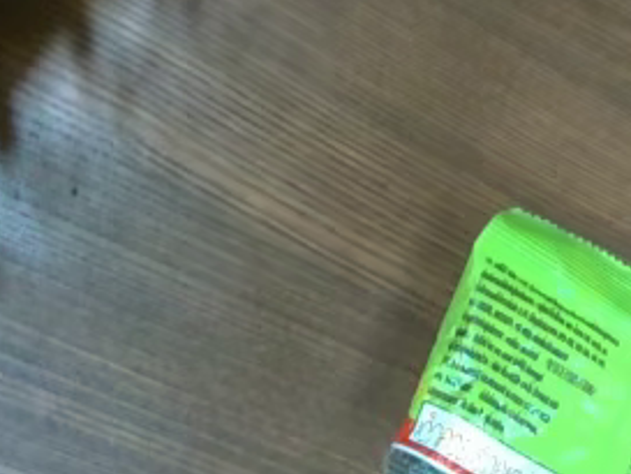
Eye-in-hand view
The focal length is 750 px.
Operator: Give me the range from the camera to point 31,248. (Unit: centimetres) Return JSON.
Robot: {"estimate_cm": 23.5}
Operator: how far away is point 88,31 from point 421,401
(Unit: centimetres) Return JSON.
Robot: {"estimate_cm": 15.0}
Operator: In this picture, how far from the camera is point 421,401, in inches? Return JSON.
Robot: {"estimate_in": 8.4}
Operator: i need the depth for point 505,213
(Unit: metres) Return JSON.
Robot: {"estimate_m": 0.223}
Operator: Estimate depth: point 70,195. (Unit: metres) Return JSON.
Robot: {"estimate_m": 0.239}
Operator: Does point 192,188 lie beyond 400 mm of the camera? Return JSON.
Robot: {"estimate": false}
